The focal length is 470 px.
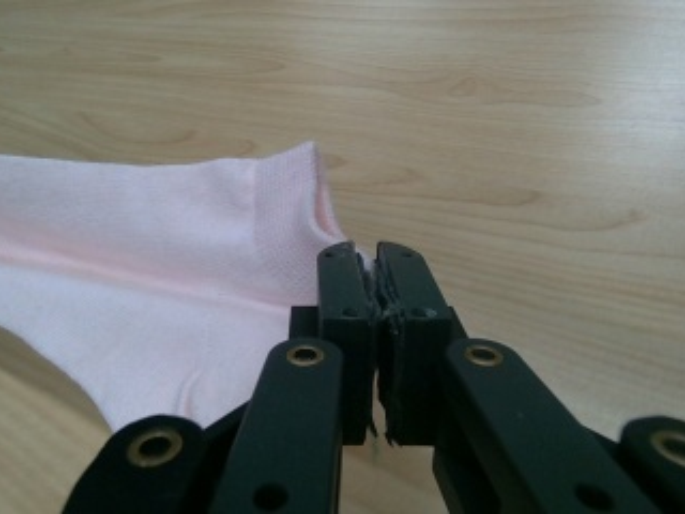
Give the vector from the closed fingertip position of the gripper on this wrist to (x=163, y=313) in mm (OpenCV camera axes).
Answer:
(-62, 12, 34)

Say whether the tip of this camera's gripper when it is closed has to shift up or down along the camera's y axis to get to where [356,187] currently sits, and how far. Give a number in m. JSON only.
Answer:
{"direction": "up", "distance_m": 0.037}

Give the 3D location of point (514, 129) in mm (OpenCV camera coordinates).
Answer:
(74, -55, 202)

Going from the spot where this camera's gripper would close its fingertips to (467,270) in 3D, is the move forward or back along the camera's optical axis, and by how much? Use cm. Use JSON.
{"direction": "forward", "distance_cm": 5.6}

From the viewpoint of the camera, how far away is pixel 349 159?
21.3cm

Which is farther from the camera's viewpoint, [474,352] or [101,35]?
[101,35]

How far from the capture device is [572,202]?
176 mm

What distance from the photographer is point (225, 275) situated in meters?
0.145

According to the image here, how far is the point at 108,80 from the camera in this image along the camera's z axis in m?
0.305

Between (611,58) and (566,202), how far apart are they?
0.088 meters

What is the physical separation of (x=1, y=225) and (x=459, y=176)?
7.00 inches

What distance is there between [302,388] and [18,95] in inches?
14.54

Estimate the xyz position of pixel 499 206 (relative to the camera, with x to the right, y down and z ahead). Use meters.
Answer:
(0.061, -0.019, 0.181)

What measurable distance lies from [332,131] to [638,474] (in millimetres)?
197

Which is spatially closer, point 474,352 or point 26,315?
point 474,352

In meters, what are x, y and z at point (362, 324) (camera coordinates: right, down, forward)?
(0.003, 0.011, 0.075)

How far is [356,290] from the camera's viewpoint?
0.275 feet

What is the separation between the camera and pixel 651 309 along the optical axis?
148 mm

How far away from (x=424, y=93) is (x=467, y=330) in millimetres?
127

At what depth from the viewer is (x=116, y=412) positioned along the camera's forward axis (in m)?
0.126

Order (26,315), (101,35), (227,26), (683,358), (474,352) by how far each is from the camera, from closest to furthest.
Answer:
(474,352) → (683,358) → (26,315) → (227,26) → (101,35)

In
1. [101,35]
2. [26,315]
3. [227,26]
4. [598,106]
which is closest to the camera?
[26,315]

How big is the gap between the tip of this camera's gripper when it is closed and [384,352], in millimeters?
32

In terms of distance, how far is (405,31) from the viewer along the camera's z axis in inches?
10.25

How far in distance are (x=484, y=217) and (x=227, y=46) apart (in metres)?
0.209

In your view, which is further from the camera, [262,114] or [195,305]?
[262,114]

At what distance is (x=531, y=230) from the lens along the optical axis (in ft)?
0.567
